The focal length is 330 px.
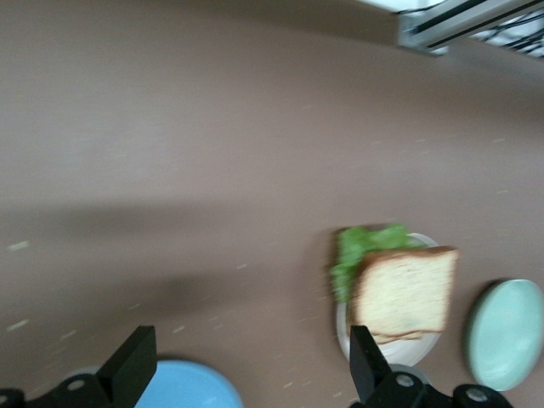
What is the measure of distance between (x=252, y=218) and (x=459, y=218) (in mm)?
355

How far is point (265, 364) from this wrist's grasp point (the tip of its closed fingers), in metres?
0.266

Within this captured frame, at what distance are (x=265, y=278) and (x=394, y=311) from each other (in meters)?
0.169

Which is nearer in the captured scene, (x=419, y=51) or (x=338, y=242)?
(x=338, y=242)

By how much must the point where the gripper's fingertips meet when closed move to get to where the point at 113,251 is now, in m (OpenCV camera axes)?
(-0.145, -0.020, 0.151)

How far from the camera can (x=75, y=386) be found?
0.102 meters

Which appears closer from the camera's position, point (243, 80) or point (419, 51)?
point (243, 80)

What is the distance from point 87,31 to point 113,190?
0.144 metres

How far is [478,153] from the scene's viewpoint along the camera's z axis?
0.531 m

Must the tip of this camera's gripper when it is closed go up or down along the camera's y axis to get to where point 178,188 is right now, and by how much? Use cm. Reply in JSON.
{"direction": "up", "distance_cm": 8.2}

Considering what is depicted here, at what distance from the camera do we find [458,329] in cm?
54.9

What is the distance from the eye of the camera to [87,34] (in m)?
0.291

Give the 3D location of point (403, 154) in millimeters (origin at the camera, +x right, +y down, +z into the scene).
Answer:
(181, -75, 463)

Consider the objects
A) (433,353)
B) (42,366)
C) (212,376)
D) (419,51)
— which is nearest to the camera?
(42,366)

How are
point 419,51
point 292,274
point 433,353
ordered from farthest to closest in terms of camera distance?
point 433,353 → point 419,51 → point 292,274

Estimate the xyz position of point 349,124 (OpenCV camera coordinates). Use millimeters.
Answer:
(95, -106, 419)

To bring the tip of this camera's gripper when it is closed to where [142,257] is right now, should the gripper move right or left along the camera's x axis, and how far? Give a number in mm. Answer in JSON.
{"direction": "left", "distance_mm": 122}

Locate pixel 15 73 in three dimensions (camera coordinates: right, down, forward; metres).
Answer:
(-0.215, -0.111, 0.272)

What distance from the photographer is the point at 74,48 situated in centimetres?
28.8

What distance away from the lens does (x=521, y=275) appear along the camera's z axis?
2.016 feet

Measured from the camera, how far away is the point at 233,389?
14.22 inches

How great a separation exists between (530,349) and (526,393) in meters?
0.104

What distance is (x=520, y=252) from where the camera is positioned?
23.91 inches

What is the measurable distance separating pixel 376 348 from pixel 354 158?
33.1cm

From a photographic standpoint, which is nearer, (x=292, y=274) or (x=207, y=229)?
(x=207, y=229)

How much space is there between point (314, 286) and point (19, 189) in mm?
325

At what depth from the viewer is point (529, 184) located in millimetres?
601
